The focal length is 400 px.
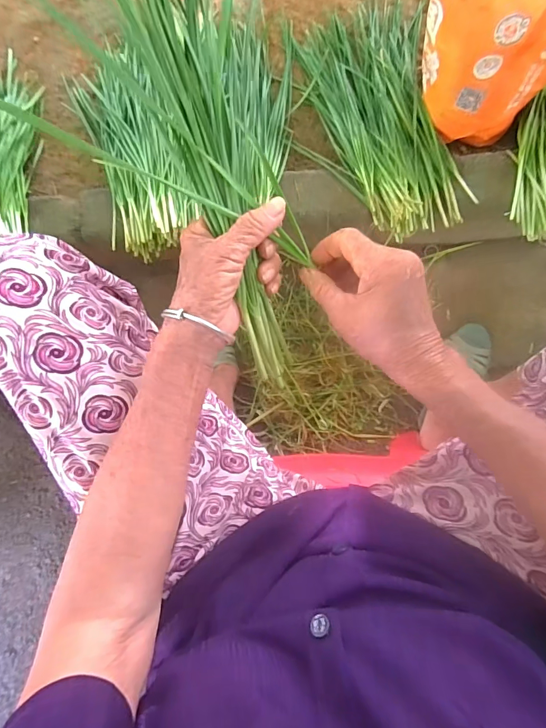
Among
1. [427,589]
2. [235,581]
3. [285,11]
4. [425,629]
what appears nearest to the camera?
[425,629]

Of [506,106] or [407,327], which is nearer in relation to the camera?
[407,327]

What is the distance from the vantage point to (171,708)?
239 millimetres

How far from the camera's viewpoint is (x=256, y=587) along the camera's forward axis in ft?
0.96

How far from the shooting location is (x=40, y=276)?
0.30 metres

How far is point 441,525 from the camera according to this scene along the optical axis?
0.34 meters

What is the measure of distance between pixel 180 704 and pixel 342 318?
0.26 meters

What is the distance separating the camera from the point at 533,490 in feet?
0.85

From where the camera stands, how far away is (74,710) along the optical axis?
0.704ft

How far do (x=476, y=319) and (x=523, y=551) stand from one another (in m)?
0.58

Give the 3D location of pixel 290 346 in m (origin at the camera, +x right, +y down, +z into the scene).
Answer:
(0.033, -0.034, 0.753)

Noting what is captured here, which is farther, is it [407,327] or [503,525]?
[503,525]

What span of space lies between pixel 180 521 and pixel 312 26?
0.85 metres

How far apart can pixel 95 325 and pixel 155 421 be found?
9.6cm

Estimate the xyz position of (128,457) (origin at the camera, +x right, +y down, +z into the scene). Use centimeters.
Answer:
(-10.3, 6.6, 28.4)

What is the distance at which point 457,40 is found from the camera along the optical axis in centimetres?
51.6

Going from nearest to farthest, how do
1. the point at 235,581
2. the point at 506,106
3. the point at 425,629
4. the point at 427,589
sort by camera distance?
the point at 425,629, the point at 427,589, the point at 235,581, the point at 506,106

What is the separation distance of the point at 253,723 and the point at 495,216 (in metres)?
0.68

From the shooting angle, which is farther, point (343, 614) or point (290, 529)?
point (290, 529)

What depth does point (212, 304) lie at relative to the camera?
0.28 meters

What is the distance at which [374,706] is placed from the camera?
211mm

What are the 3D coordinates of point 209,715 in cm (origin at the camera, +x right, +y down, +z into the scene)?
(-3.5, 19.5, 22.5)

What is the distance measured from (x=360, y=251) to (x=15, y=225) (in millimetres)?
674
